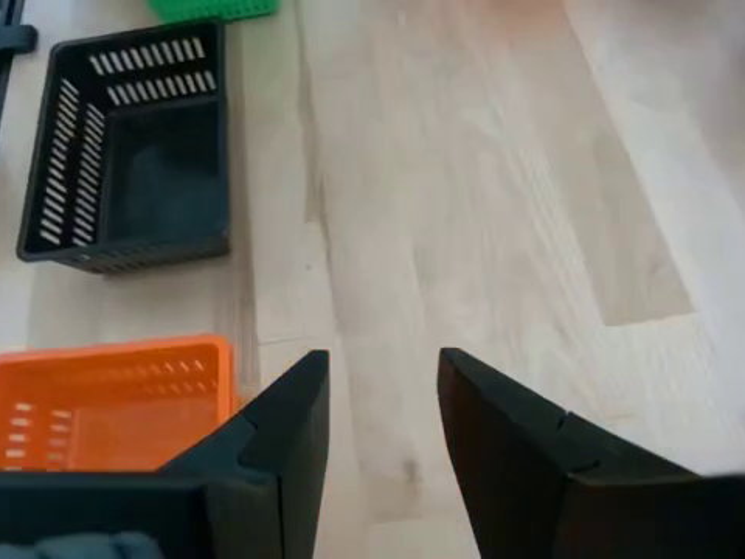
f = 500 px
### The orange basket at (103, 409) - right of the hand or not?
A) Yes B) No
B)

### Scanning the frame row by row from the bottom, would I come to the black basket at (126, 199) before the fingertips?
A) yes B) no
B)

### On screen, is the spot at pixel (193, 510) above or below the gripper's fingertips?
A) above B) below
B)

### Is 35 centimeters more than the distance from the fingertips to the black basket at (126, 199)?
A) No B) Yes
B)

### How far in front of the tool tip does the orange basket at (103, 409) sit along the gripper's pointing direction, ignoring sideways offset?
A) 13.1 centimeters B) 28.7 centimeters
A)

